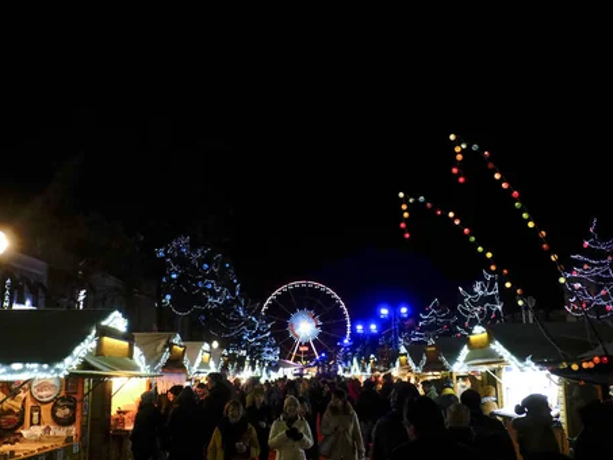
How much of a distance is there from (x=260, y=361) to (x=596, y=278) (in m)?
39.6

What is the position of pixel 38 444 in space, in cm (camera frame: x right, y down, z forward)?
(-406, 325, 1004)

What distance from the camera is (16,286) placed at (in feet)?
81.3

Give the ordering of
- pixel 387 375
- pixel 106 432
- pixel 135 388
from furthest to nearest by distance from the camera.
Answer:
pixel 387 375 > pixel 135 388 > pixel 106 432

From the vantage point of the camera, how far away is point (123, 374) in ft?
33.6

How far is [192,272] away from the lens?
37935 mm

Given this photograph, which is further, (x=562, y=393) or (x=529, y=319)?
(x=529, y=319)

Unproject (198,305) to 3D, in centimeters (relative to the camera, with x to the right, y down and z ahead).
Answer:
(-678, 471, 4130)

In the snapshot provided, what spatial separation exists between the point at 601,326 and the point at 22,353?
11.4 m

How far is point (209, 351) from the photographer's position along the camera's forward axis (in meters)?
22.8

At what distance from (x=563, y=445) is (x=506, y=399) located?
4.93 m

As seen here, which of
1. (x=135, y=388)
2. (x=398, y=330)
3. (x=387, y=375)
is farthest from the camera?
(x=398, y=330)

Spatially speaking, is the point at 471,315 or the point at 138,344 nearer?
the point at 138,344

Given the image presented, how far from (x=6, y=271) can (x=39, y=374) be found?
1782 cm

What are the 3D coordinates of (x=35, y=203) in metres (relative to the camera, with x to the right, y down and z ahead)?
(-11.65, -1.14, 28.43)

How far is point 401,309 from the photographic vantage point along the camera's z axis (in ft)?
220

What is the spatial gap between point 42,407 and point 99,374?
1.87 m

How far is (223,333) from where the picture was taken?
173 feet

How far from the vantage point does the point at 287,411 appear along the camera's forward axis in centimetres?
866

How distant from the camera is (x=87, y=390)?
11.1 meters

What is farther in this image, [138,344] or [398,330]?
[398,330]

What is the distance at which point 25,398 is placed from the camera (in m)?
10.7

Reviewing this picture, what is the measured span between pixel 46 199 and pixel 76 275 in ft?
12.5
